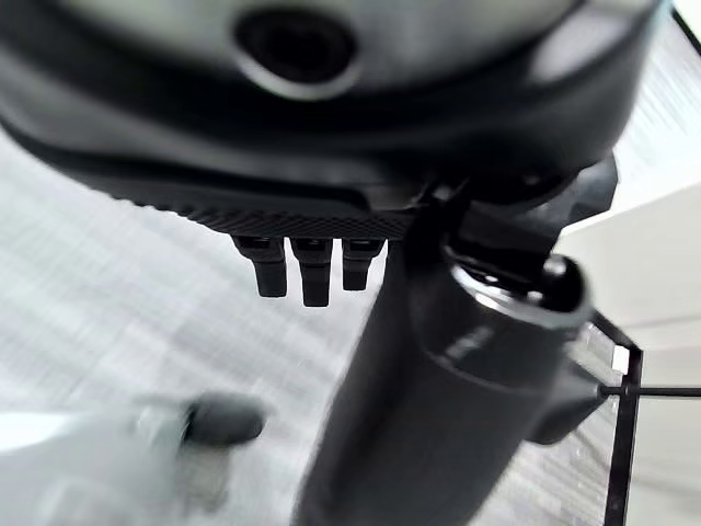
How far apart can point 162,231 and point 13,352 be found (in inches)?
10.23

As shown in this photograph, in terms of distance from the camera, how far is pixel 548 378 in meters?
0.073

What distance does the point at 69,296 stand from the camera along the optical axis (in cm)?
50.2

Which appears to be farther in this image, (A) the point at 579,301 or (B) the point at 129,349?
(B) the point at 129,349

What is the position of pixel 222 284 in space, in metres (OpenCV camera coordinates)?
(-0.252, 0.016, 0.583)

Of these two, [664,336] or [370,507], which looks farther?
[664,336]

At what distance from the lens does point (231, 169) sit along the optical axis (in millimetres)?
59

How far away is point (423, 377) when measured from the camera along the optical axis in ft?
0.251

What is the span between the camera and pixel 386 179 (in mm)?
62

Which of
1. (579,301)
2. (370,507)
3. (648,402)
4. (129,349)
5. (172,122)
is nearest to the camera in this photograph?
(172,122)

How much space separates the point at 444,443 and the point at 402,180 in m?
0.063

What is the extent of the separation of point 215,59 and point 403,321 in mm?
60

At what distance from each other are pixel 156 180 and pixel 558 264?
8.5 centimetres

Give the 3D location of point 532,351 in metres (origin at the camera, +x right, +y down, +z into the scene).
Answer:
(0.035, 0.016, 0.069)

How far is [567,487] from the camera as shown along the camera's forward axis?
2.617ft

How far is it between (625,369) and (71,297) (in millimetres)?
1297

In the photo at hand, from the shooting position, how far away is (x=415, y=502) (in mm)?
90

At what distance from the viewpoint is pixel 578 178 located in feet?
0.221

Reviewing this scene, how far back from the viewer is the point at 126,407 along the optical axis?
50.0cm

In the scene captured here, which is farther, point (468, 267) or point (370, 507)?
point (370, 507)

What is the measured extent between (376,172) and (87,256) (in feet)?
2.081

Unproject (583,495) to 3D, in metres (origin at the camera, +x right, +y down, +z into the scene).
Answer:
(0.534, 0.542, 0.811)

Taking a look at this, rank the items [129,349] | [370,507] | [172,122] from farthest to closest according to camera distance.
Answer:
[129,349]
[370,507]
[172,122]
